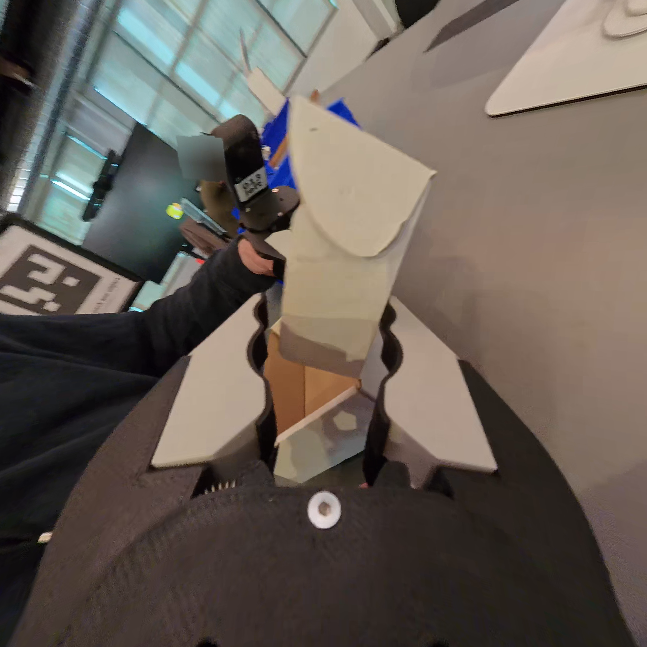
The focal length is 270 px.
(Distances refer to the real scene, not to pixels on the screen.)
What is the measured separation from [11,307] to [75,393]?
0.56 metres

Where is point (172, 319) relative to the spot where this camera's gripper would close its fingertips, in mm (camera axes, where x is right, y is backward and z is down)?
(-236, -271, 8)

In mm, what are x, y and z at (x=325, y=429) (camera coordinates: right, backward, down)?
(1, -180, 71)

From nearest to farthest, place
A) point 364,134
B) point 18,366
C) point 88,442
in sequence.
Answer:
point 364,134, point 88,442, point 18,366

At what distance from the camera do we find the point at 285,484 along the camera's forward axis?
0.796 feet

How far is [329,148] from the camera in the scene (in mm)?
87

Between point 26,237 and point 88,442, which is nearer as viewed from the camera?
point 88,442

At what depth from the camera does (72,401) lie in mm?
280

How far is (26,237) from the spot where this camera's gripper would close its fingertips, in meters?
0.90

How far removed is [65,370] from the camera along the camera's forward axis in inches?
12.03

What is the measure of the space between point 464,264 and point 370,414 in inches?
5.59

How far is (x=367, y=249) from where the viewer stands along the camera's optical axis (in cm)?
9.7

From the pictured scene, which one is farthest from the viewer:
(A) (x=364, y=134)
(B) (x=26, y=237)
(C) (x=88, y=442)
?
(B) (x=26, y=237)

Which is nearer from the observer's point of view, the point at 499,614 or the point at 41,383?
the point at 499,614

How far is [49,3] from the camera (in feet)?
9.11

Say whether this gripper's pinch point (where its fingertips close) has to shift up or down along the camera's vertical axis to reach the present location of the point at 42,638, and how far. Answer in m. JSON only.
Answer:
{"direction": "down", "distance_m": 0.060}

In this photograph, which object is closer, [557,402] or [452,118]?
[557,402]

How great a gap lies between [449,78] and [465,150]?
20.3 centimetres

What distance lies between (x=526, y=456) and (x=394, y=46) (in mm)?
1025

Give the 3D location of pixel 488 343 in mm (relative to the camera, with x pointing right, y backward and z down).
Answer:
(105, -173, 13)

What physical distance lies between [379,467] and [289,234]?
230mm

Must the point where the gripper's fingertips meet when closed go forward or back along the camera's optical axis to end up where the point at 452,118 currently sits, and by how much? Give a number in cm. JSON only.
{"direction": "forward", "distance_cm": 17.9}

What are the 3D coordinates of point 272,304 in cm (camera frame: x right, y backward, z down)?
(-9.9, -52.1, -3.6)

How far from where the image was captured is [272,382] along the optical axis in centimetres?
26.6

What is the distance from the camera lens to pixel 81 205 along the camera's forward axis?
3976 mm

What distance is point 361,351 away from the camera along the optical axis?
12.6cm

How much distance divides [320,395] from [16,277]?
2.690ft
